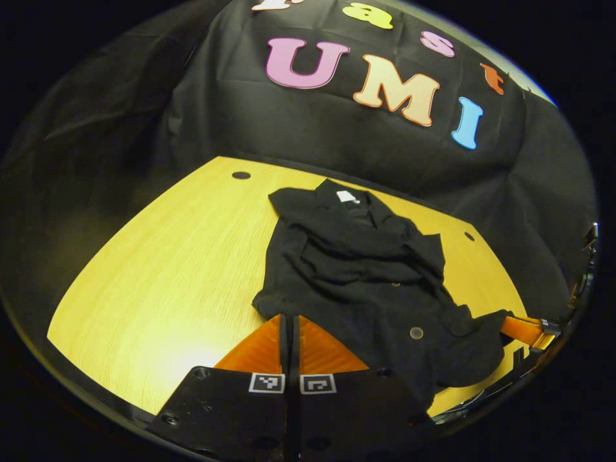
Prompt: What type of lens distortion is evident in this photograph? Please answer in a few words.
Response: Strong fisheye distortion

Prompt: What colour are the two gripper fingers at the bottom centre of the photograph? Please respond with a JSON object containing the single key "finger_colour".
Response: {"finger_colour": "orange"}

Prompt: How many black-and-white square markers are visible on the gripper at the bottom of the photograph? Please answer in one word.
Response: Two

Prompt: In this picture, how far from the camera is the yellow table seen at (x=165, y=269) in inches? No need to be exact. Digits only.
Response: 9

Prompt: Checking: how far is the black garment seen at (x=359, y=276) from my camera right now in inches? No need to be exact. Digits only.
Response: 11

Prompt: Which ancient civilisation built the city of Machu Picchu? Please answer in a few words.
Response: The Inca civilisation

